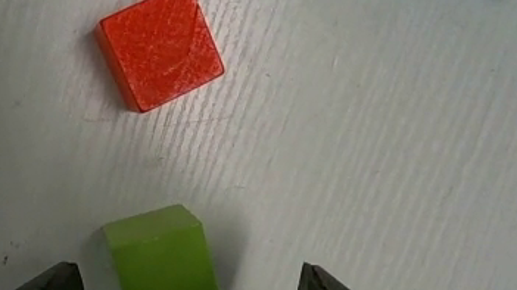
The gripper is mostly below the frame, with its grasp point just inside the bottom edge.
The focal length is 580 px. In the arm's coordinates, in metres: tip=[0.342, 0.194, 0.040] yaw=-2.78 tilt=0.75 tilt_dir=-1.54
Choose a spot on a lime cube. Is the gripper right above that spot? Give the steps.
Lime cube: pixel (164, 265)
Going straight down, the gripper lands at: (183, 273)
Offset right in the image ≈ -0.006 m
Offset up in the image ≈ 0.002 m
Image right, in the arm's axes = (cos(yaw), sin(yaw)) = (cos(-2.78), sin(-2.78)) = (-0.935, -0.354)
Image up, in the arm's axes = (-sin(yaw), cos(yaw)) = (0.354, -0.935)
Move = offset right * image right + offset up * image up = -0.006 * (-0.935, -0.354) + 0.002 * (0.354, -0.935) = (0.006, 0.000) m
Target = tip + move = (0.342, 0.194) + (0.006, 0.000) = (0.348, 0.194) m
Length of the move = sqrt(0.006^2 + 0.000^2) = 0.006 m
Lined up (within 0.02 m)? 0.006 < 0.02, so yes
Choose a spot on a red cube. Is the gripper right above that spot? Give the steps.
Red cube: pixel (162, 46)
Going straight down, the gripper lands at: (183, 273)
Offset right in the image ≈ -0.005 m
Offset up in the image ≈ 0.057 m
Image right, in the arm's axes = (cos(yaw), sin(yaw)) = (cos(-2.78), sin(-2.78)) = (-0.935, -0.354)
Image up, in the arm's axes = (-sin(yaw), cos(yaw)) = (0.354, -0.935)
Move = offset right * image right + offset up * image up = -0.005 * (-0.935, -0.354) + 0.057 * (0.354, -0.935) = (0.025, -0.052) m
Target = tip + move = (0.342, 0.194) + (0.025, -0.052) = (0.367, 0.142) m
Length of the move = sqrt(0.025^2 + (-0.052)^2) = 0.058 m
Lined up (within 0.02 m)? 0.058 >= 0.02, so no
